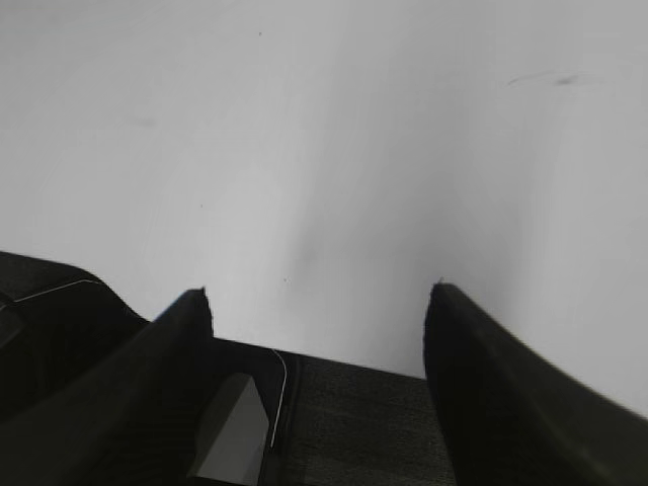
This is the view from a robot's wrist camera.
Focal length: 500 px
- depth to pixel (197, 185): 278 millimeters
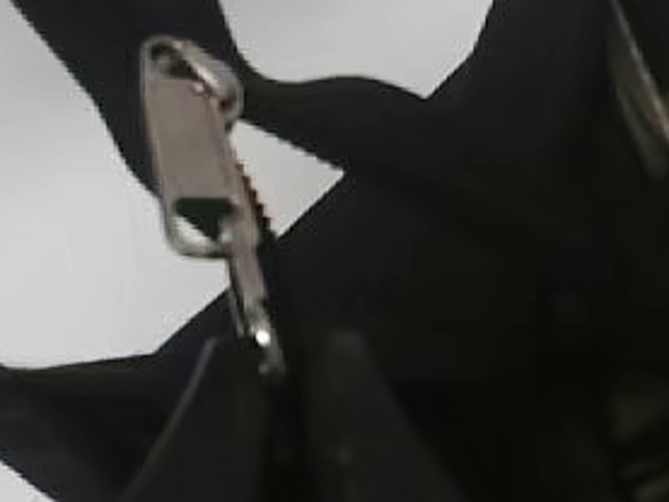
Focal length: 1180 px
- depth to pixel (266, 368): 110 millimeters
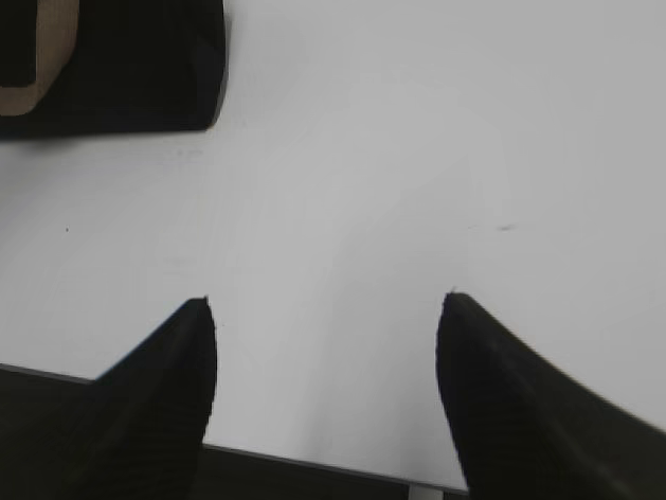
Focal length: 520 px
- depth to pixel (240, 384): 322 millimeters
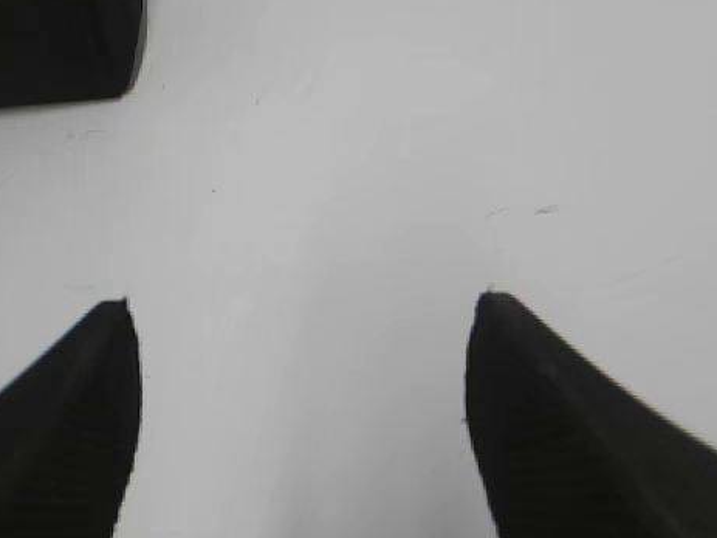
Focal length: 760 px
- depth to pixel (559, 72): 441 millimeters
